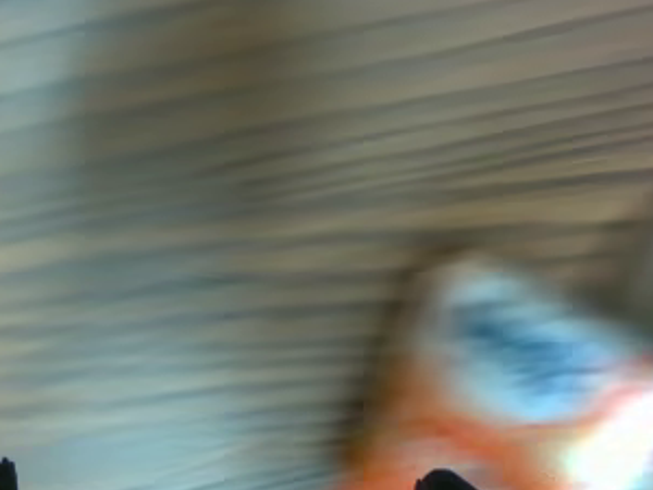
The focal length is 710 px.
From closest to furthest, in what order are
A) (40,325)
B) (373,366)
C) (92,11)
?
(92,11)
(40,325)
(373,366)

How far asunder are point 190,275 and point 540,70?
8.8cm

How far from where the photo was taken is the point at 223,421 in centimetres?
17.7

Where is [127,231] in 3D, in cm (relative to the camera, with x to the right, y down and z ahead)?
(-4.5, -0.3, 15.3)

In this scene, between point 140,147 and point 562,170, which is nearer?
point 140,147

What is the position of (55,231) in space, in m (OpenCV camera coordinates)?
(-0.060, -0.003, 0.150)

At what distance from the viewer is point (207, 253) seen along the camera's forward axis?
159mm

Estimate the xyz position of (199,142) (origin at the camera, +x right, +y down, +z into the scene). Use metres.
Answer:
(-0.028, -0.022, 0.149)

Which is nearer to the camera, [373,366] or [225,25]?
[225,25]

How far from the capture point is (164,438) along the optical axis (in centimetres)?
17.6

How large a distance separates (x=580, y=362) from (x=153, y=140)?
10.1 cm

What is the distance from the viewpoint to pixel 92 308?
0.16 meters

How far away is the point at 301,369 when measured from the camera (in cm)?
17.5

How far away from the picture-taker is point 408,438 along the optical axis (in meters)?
0.17

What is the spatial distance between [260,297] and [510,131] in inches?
2.62

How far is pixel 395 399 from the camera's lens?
6.94 inches

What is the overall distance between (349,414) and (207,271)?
5.4 cm

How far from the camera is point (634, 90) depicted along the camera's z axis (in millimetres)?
163

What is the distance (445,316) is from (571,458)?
3.9 centimetres

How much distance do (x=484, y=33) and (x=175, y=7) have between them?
0.06 metres

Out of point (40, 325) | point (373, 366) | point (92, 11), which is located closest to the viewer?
point (92, 11)

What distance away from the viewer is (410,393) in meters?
0.17

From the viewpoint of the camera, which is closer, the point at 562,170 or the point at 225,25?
the point at 225,25
